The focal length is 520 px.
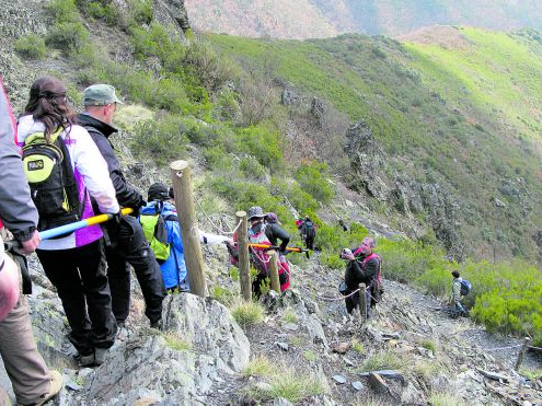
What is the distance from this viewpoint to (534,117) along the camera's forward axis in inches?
2676

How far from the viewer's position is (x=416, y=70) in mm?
63727

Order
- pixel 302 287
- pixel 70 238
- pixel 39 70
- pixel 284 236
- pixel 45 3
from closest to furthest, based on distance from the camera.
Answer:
pixel 70 238
pixel 284 236
pixel 302 287
pixel 39 70
pixel 45 3

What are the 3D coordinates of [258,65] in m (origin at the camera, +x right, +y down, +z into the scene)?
(-0.87, -9.94, 37.63)

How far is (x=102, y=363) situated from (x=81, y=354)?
201 mm

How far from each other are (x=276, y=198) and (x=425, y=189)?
18300 mm

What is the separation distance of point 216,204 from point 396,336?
4.45 meters

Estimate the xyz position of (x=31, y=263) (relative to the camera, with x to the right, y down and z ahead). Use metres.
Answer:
(-2.25, 0.57, 4.93)

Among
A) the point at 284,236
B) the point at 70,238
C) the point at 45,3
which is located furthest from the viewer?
the point at 45,3

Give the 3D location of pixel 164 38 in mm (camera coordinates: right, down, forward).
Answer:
(-3541, -5477, 17437)

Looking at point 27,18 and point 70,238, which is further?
point 27,18

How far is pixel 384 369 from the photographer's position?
15.3 feet

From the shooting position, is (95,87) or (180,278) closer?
(95,87)

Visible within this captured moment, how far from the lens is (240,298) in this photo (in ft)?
16.8

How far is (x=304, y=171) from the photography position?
59.9 feet

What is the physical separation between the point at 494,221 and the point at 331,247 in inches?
969

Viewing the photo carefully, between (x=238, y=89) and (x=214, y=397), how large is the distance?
1791cm

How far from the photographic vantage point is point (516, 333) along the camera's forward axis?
987cm

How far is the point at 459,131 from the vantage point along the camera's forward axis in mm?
48260

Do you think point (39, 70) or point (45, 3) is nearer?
point (39, 70)

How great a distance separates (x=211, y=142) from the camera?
1348 cm

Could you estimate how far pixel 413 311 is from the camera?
32.1ft

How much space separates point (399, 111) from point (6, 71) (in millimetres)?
40833
